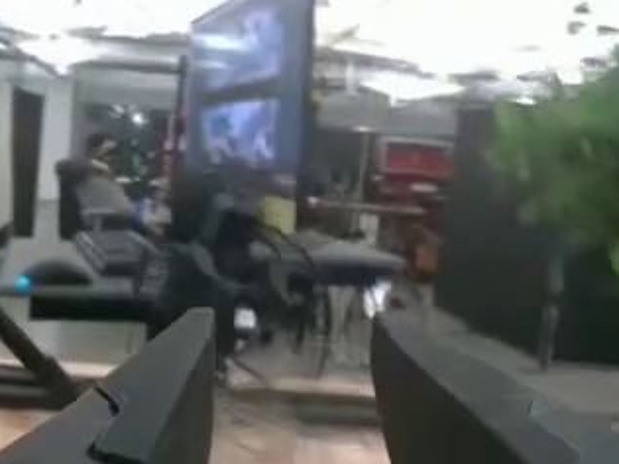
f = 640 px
Can you see whether the surface at (399, 58) or the surface at (285, 6) is farther from the camera? Use a full sentence.
Given the surface at (399, 58) and the surface at (285, 6), the farther one from the lens is the surface at (399, 58).
Check which of the surface at (75, 266) and the surface at (562, 38) is farther from the camera. Use a full sentence.
Seen from the camera, of the surface at (75, 266) and the surface at (562, 38) the further one is the surface at (562, 38).
What distance is the surface at (79, 368) from the camera at (metres)? Use a full sentence.
The depth of the surface at (79, 368) is 0.89m.
Estimate the distance from the camera to the surface at (40, 87). Use metres. Use a full sentence.
The depth at the surface at (40, 87) is 4.48m.
Checking: how far is the surface at (407, 101) from my camera right now (metres)? Use a full sentence.
The distance from the camera to the surface at (407, 101) comes out to 4.76m.
What distance is there between the surface at (40, 87) and the surface at (562, 38) (metres)? Use a full sentence.
A string stretched from the surface at (40, 87) to the surface at (562, 38) would measure 3.66m.
